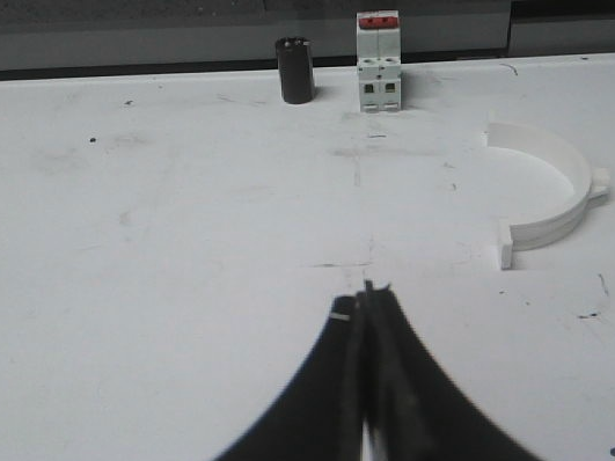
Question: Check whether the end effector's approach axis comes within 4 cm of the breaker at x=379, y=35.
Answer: Yes.

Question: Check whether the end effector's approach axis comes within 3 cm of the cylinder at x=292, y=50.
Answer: No.

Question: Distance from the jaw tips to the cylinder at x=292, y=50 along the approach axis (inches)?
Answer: Approx. 15.2 in.

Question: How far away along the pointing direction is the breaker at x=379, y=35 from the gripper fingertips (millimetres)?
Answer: Approx. 370 mm.

